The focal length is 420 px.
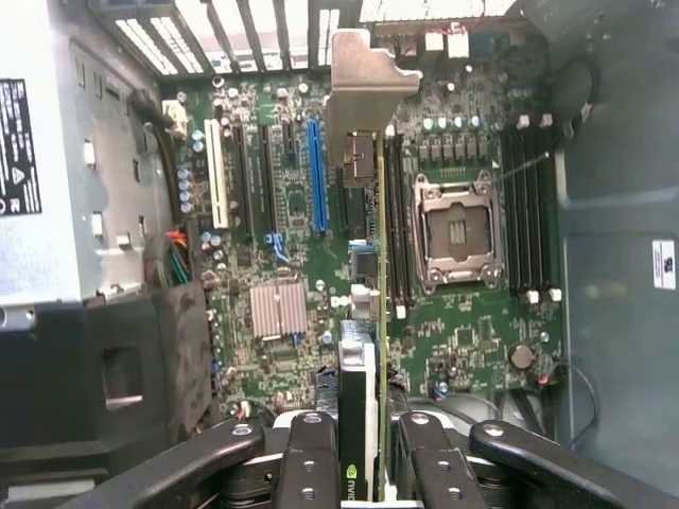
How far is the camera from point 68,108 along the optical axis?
20.8 cm

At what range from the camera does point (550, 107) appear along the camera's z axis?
0.353m

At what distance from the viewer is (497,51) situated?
1.156 feet

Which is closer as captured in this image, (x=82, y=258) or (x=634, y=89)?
(x=82, y=258)

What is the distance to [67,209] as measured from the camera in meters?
0.201

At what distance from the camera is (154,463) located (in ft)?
0.274

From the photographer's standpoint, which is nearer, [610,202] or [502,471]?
[502,471]

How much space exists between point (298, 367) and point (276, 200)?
0.143 m

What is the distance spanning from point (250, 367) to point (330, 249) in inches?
4.76

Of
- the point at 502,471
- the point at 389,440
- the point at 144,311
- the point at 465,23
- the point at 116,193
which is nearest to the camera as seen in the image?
the point at 502,471

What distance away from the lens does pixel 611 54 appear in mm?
288

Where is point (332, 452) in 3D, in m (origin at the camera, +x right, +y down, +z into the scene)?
(-0.001, 0.042, 0.090)

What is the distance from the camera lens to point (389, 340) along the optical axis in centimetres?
36.1

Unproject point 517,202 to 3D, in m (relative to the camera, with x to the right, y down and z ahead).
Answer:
(0.155, -0.050, 0.361)

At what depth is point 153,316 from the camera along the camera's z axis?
0.761ft

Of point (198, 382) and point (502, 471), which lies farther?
point (198, 382)

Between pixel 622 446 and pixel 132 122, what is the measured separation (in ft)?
1.389

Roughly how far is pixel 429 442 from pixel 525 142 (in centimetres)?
32.8

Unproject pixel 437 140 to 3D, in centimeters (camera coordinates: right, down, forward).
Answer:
(8.4, -10.1, 35.4)

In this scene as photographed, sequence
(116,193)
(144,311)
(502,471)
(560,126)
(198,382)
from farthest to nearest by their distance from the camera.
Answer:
(560,126), (198,382), (116,193), (144,311), (502,471)

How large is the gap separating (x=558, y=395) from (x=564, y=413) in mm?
16

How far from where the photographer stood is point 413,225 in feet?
1.163

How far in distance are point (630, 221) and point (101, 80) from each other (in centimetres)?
35.2
